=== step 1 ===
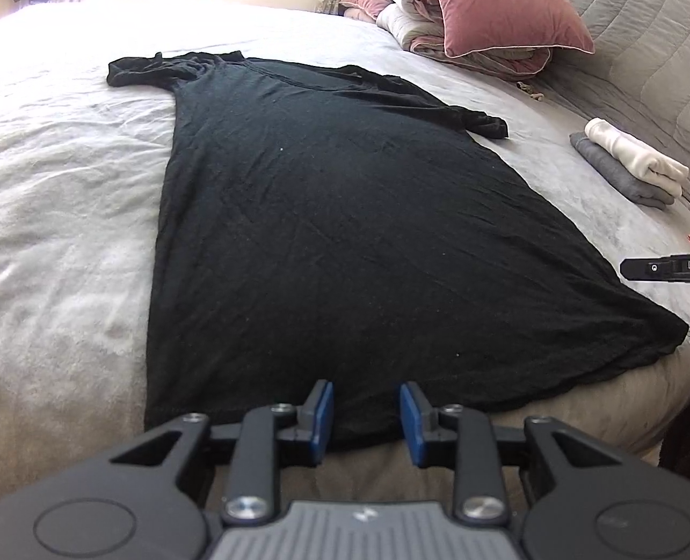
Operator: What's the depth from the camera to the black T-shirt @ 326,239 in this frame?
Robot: about 0.240 m
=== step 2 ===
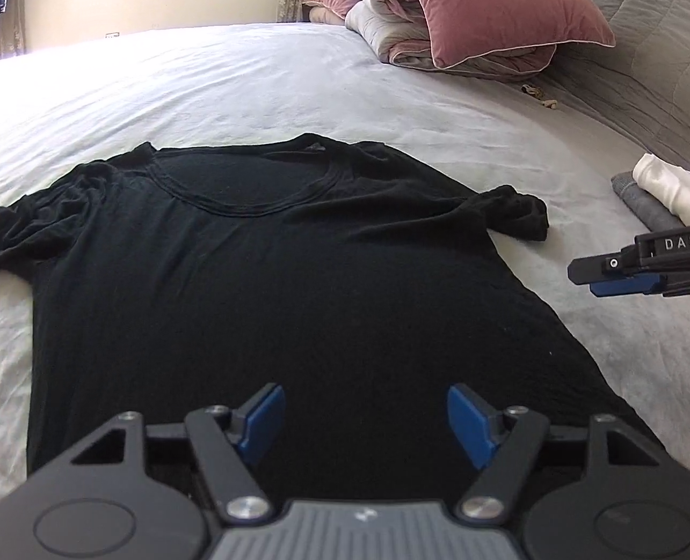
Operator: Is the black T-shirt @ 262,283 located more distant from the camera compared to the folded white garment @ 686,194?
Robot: no
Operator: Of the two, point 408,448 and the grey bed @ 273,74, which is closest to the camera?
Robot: point 408,448
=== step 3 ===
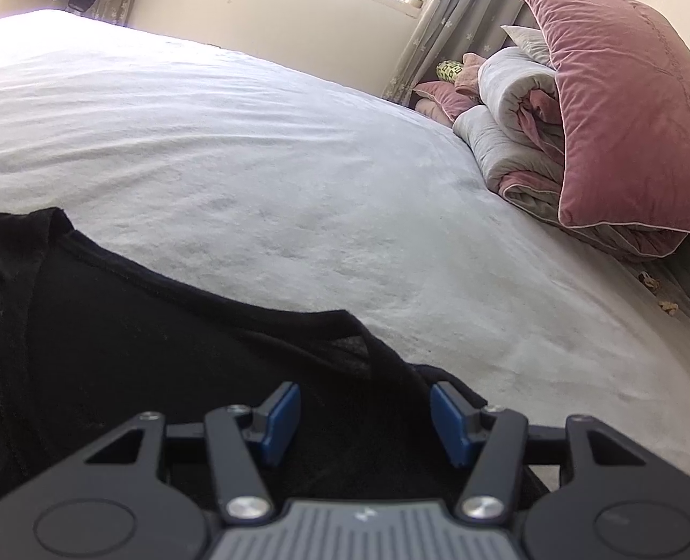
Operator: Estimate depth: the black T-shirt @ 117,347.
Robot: about 0.147 m
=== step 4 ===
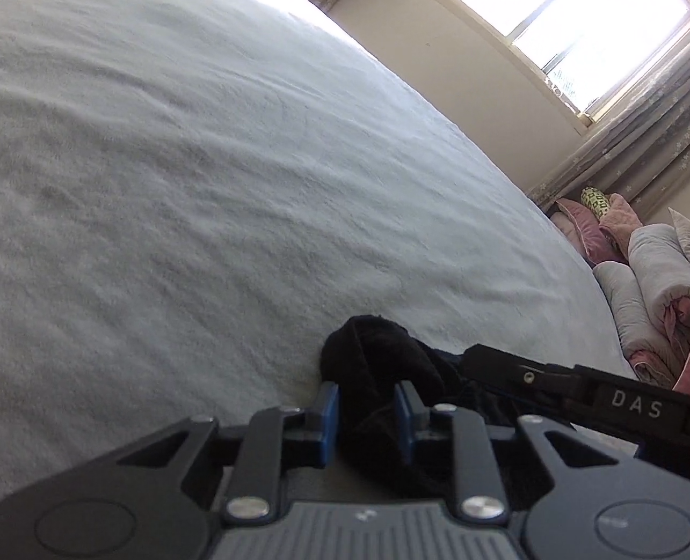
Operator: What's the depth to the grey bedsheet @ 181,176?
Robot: about 0.203 m
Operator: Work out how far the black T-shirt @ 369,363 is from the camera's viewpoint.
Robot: about 0.176 m
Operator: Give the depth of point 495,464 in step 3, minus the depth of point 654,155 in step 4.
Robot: -1.657 m
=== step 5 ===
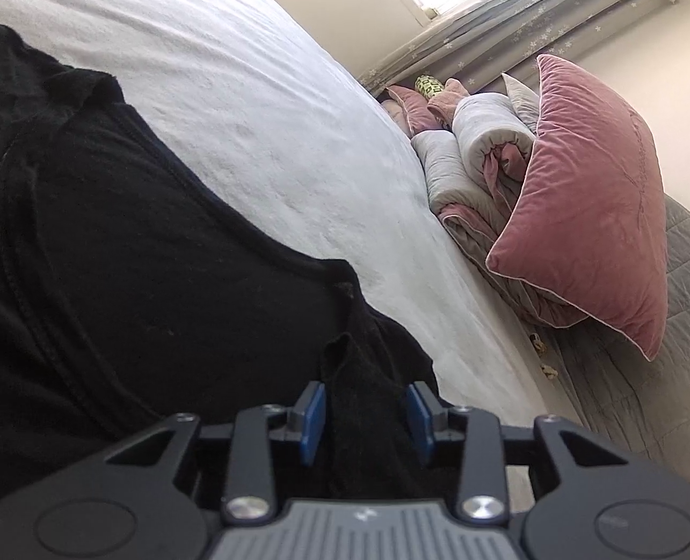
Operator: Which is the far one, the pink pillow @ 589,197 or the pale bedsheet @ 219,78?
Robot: the pink pillow
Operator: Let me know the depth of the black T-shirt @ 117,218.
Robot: about 0.129 m
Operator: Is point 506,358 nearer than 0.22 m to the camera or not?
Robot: no
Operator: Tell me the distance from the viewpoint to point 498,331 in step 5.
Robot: about 0.572 m
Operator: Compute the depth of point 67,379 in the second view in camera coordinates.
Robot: about 0.185 m
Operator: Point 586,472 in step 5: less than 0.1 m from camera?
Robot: yes
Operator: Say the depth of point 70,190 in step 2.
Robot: about 0.313 m
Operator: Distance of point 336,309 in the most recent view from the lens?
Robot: about 0.225 m
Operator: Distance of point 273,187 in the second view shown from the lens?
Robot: about 0.357 m
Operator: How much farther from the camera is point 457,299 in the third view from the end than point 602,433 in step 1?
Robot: 0.096 m
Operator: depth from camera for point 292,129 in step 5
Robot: about 0.368 m
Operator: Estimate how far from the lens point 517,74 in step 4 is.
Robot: about 1.911 m
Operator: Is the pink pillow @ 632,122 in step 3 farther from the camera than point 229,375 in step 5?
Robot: yes
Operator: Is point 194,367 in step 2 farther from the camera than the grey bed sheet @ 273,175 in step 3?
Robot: no
